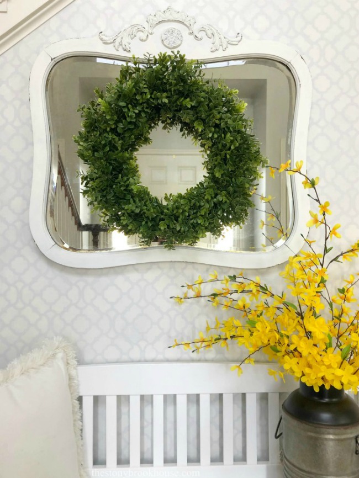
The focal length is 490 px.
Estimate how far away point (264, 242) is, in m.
1.362
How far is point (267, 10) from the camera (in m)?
1.369
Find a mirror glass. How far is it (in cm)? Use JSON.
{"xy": [169, 153], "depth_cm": 134.3}
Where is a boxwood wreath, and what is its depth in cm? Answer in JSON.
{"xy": [132, 131], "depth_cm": 127.2}
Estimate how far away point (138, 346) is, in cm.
136.8
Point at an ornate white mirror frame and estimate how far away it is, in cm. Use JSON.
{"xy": [193, 49], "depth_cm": 134.0}
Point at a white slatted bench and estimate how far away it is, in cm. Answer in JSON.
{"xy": [181, 388], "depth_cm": 131.8}
